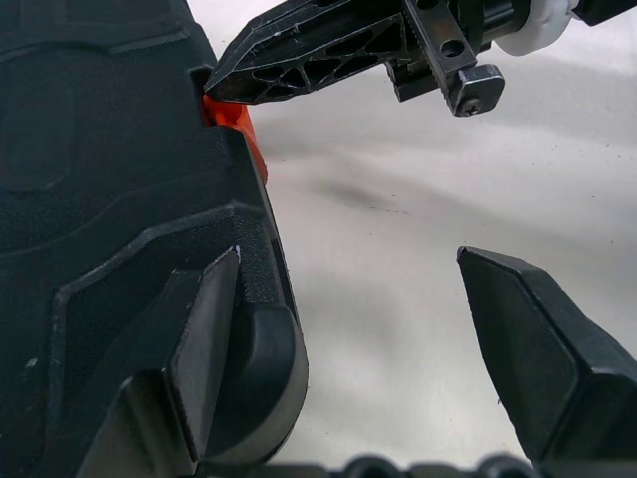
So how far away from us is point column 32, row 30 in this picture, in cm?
Roughly 17.2 centimeters from the viewpoint.
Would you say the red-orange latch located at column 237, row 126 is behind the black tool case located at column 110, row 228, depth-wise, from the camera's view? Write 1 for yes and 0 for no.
1
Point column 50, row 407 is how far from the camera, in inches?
I'd estimate 3.6 inches.
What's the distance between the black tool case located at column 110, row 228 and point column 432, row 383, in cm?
approx 12.3 centimeters
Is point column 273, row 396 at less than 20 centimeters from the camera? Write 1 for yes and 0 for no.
1
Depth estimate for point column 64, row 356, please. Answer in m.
Maybe 0.101 meters.
